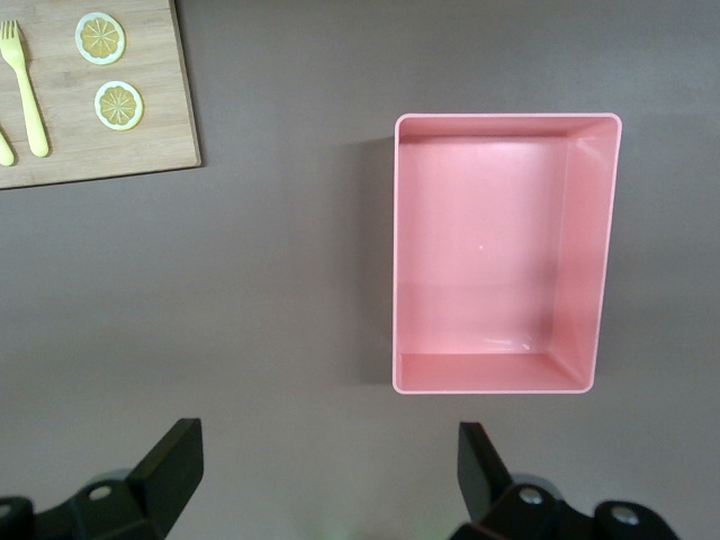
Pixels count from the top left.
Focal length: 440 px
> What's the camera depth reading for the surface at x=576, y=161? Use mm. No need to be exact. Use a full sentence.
The camera sees the surface at x=576, y=161 at a depth of 544 millimetres.
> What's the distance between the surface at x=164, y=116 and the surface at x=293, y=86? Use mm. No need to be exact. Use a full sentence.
The direct distance between the surface at x=164, y=116 and the surface at x=293, y=86 works out to 166 millimetres.
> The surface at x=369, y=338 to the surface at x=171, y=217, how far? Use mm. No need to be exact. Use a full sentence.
The direct distance between the surface at x=369, y=338 and the surface at x=171, y=217 works out to 315 millimetres.
